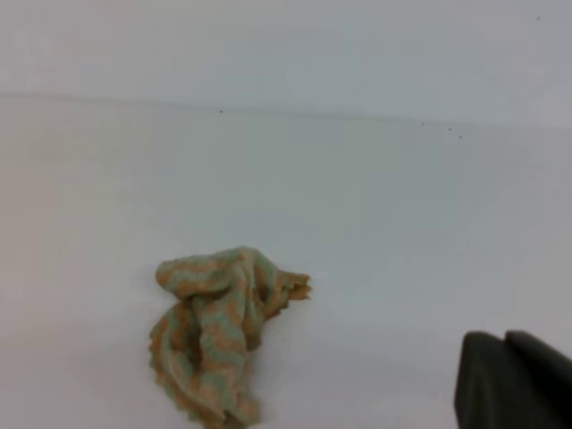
Q1. What distance separates the surface at x=94, y=308 from the camera?
A1. approximately 361 millimetres

Q2. Say the depth of the surface at x=153, y=264.
A2. approximately 400 millimetres

Q3. Tell me how far it is between the surface at x=176, y=292 and the surface at x=305, y=407.
A3. approximately 108 millimetres

Q4. which one closer to camera, the surface at x=305, y=407 or the surface at x=249, y=28?
A4. the surface at x=305, y=407

Q5. closer one? the surface at x=399, y=139 / the surface at x=176, y=292
A5. the surface at x=176, y=292

